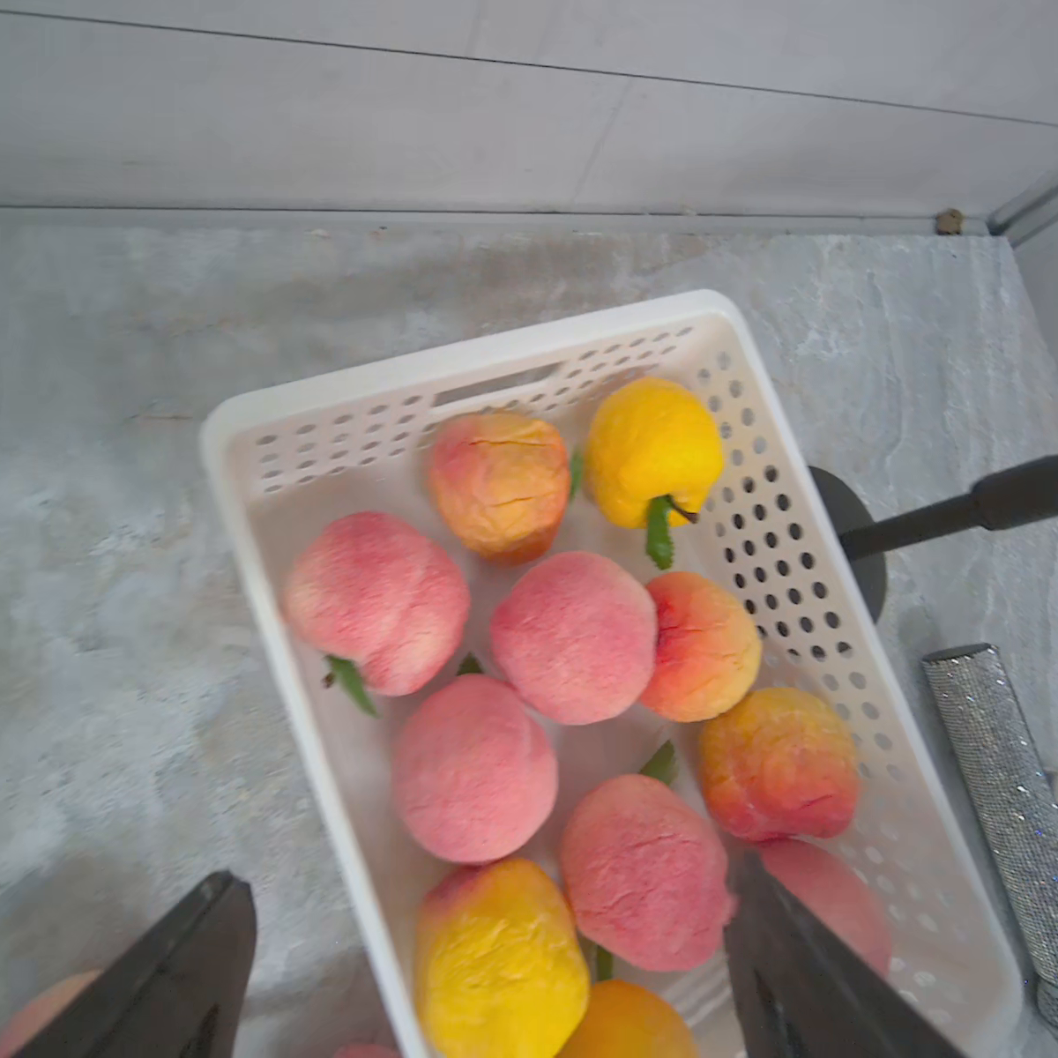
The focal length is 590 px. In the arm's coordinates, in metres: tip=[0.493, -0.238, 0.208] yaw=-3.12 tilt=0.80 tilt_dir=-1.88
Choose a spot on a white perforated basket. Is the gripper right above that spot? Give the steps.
White perforated basket: at (315, 450)
Spot straight below the gripper: (366, 784)
Error right in the picture ≈ -0.033 m
Error up in the picture ≈ 0.125 m
Picture right, in the arm's axes = (cos(yaw), sin(yaw)) = (cos(-3.12), sin(-3.12)) = (-1.000, -0.022)
Picture up, in the arm's axes = (-sin(yaw), cos(yaw)) = (0.022, -1.000)
Move = error right × picture right + error up × picture up = -0.033 × (-1.000, -0.022) + 0.125 × (0.022, -1.000) = (0.036, -0.124) m
Goal = tip + move = (0.493, -0.238) + (0.036, -0.124) = (0.529, -0.362) m
Length of the move = √(0.036² + (-0.124)²) = 0.129 m
Lined up (within 0.02 m)? 0.129 ≥ 0.02, so no
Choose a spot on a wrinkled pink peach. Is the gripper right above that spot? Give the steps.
Wrinkled pink peach: at (373, 592)
Spot straight below the gripper: (366, 784)
Error right in the picture ≈ -0.009 m
Error up in the picture ≈ 0.067 m
Picture right, in the arm's axes = (cos(yaw), sin(yaw)) = (cos(-3.12), sin(-3.12)) = (-1.000, -0.022)
Picture up, in the arm's axes = (-sin(yaw), cos(yaw)) = (0.022, -1.000)
Move = error right × picture right + error up × picture up = -0.009 × (-1.000, -0.022) + 0.067 × (0.022, -1.000) = (0.010, -0.067) m
Goal = tip + move = (0.493, -0.238) + (0.010, -0.067) = (0.503, -0.305) m
Length of the move = √(0.010² + (-0.067)²) = 0.068 m
Lined up (within 0.02 m)? 0.068 ≥ 0.02, so no
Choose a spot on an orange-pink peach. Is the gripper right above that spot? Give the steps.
Orange-pink peach: at (778, 762)
Spot straight below the gripper: (366, 784)
Error right in the picture ≈ 0.175 m
Error up in the picture ≈ 0.007 m
Picture right, in the arm's axes = (cos(yaw), sin(yaw)) = (cos(-3.12), sin(-3.12)) = (-1.000, -0.022)
Picture up, in the arm's axes = (-sin(yaw), cos(yaw)) = (0.022, -1.000)
Move = error right × picture right + error up × picture up = 0.175 × (-1.000, -0.022) + 0.007 × (0.022, -1.000) = (-0.175, -0.011) m
Goal = tip + move = (0.493, -0.238) + (-0.175, -0.011) = (0.318, -0.249) m
Length of the move = √((-0.175)² + (-0.011)²) = 0.175 m
Lined up (within 0.02 m)? 0.175 ≥ 0.02, so no
